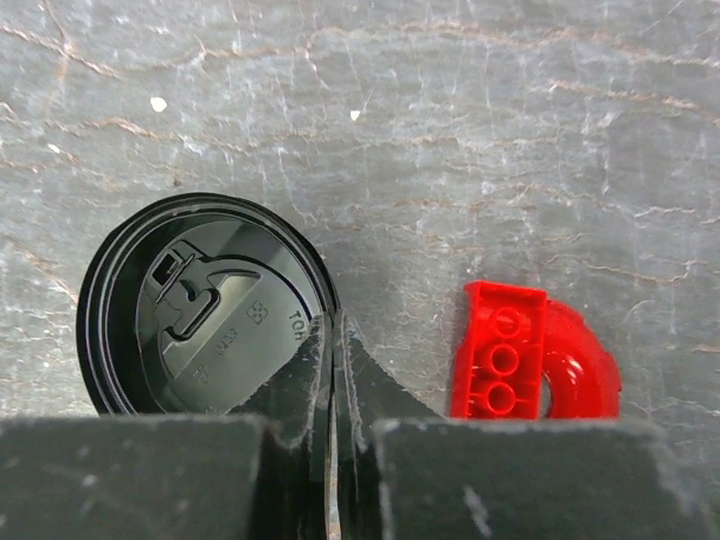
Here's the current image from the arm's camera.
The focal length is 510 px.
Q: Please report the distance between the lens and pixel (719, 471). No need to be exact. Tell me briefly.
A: From the viewpoint of this photo, pixel (719, 471) is 24 cm away.
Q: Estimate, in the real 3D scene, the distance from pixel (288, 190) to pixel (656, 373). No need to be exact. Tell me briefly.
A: Taking depth into account, pixel (288, 190) and pixel (656, 373) are 19 cm apart.
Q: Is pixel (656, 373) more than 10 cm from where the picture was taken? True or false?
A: True.
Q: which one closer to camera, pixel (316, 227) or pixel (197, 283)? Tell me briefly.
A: Comparing pixel (316, 227) with pixel (197, 283), the nearer to the camera is pixel (197, 283).
